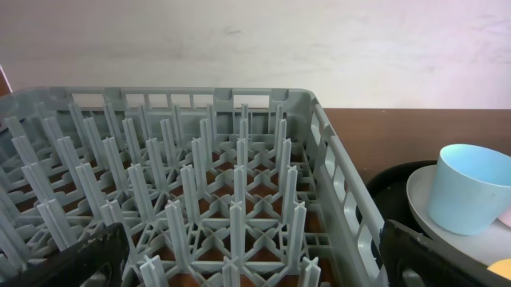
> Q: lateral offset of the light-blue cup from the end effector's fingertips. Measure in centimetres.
Right by 22.6 centimeters.
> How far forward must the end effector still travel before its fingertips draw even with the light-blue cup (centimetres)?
14.9 centimeters.
